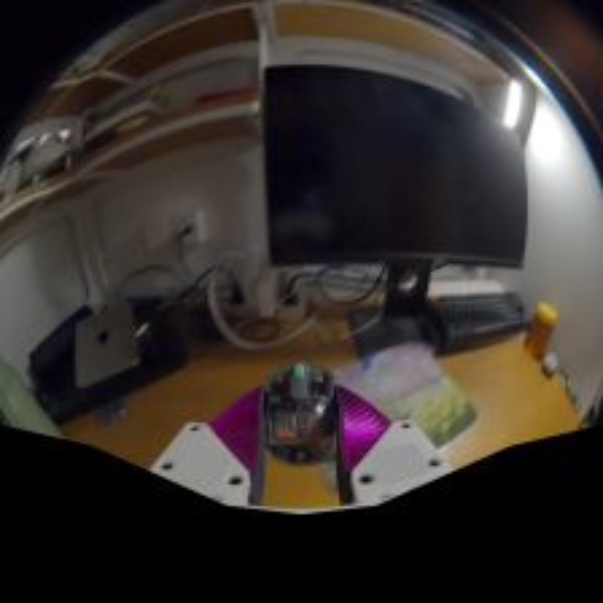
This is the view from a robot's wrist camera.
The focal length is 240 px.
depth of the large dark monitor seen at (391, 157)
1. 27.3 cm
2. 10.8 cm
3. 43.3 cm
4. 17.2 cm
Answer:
1
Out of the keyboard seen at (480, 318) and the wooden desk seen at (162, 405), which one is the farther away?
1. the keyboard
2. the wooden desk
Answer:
1
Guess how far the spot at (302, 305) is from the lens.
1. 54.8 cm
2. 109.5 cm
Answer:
1
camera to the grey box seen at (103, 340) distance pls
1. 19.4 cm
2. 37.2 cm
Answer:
2
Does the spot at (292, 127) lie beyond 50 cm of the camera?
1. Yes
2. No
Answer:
2
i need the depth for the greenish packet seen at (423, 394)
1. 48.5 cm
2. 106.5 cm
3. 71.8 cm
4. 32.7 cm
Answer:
4
